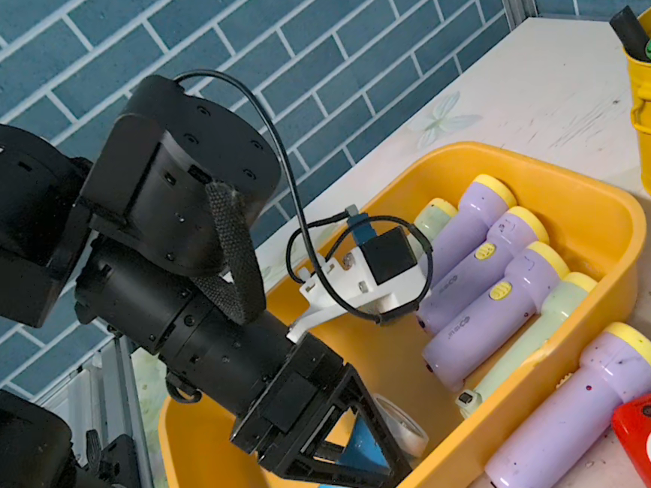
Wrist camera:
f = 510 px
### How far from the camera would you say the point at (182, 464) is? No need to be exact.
Approximately 39cm

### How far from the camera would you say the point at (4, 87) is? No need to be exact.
Approximately 63cm

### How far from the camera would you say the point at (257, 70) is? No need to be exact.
Approximately 71cm

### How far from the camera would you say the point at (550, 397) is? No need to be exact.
Approximately 29cm

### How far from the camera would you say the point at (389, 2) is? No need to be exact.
Approximately 74cm

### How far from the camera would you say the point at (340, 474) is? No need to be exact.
Approximately 26cm

